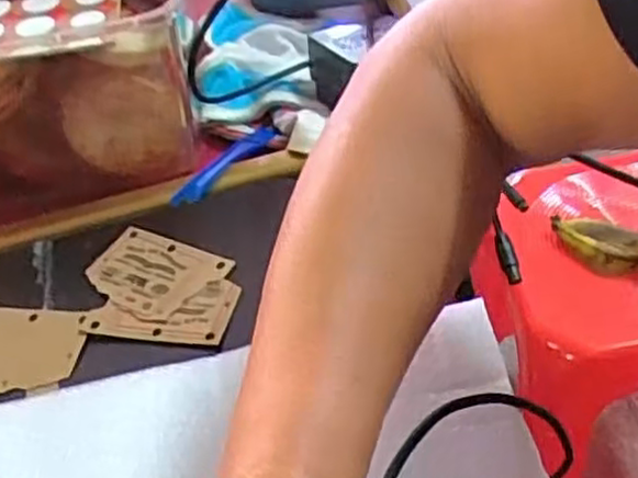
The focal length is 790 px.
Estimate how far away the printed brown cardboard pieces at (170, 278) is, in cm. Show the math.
Edge pixels: (91, 285), (239, 286)
Actual size ≈ 8.4 cm
Apparent size = √((239 − 91)² + (286 − 285)²) = 148 px
Distance from the camera = focal length × actual size ÷ apparent size = 790 × 8.4 ÷ 148 = 44.8 cm
